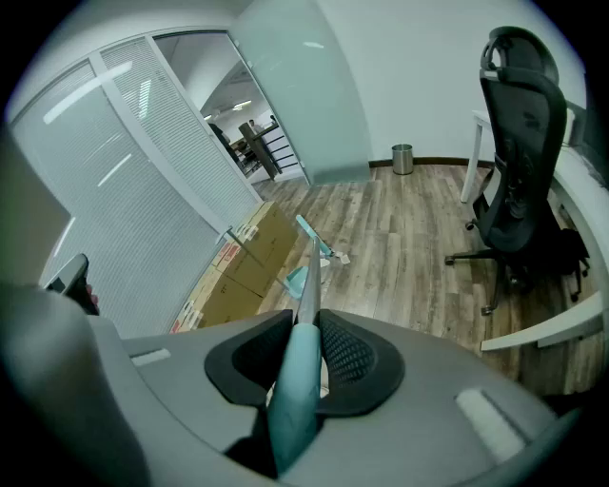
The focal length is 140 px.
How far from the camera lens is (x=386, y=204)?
1.226 meters

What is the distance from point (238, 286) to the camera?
0.911 meters

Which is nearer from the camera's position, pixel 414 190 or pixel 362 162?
pixel 414 190

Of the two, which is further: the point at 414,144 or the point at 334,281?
the point at 414,144

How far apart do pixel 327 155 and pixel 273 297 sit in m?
1.659

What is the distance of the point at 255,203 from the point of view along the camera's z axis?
1.322 metres

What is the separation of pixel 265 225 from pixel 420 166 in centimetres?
189.3

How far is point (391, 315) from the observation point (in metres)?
0.690

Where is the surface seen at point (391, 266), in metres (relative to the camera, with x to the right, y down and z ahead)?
(0.562, 0.176, 0.867)

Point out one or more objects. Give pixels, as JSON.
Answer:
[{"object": "broom handle", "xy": [296, 379]}]

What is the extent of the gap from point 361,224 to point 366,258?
0.345m

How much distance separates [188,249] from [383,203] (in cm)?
168.1

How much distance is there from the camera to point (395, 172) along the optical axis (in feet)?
4.823

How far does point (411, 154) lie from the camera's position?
122.2 centimetres

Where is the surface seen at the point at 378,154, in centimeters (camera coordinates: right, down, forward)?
(90.0, -109.5, 155.0)

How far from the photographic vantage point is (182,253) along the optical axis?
2.663 feet

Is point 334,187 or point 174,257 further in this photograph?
point 334,187

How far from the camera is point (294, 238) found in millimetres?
1397
